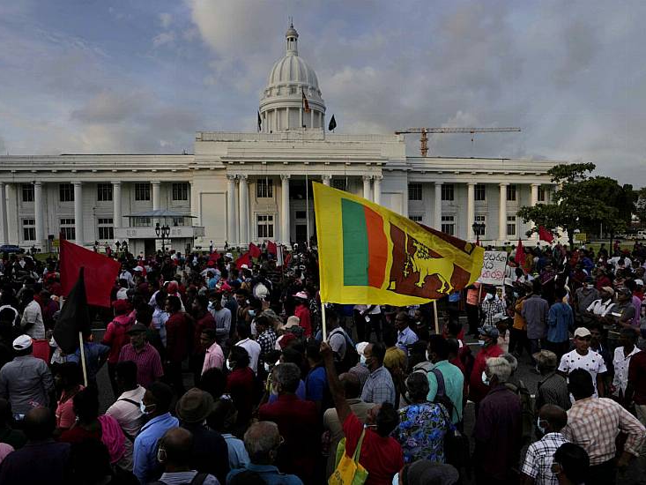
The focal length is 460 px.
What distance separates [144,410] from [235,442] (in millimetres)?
902

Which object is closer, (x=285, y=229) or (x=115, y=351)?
(x=115, y=351)

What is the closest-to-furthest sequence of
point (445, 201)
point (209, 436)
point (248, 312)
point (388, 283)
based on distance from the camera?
point (209, 436), point (388, 283), point (248, 312), point (445, 201)

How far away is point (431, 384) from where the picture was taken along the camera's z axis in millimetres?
4660

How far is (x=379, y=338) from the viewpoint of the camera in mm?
11710

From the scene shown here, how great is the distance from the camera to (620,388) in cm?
603

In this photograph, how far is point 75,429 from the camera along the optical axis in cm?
373

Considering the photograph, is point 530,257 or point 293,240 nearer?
point 530,257

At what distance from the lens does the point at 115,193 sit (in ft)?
161

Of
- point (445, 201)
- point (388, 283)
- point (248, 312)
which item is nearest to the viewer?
point (388, 283)

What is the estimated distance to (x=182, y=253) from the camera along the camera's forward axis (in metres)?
36.0

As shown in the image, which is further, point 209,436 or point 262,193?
point 262,193

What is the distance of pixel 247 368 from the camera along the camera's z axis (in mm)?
5406

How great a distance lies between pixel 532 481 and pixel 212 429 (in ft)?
8.55

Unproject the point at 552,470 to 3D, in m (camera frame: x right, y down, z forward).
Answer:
(1.61, 1.60, 3.28)

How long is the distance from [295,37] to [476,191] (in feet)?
125

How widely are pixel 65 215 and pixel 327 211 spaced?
5365 cm

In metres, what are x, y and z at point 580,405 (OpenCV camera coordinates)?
(2.32, 1.46, 4.21)

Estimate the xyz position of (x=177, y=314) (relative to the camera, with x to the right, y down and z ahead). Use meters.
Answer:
(-2.45, 1.21, 7.72)

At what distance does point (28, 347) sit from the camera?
525cm

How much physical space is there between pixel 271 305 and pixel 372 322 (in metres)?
2.48

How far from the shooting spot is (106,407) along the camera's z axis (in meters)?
7.58

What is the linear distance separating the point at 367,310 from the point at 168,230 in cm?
2542
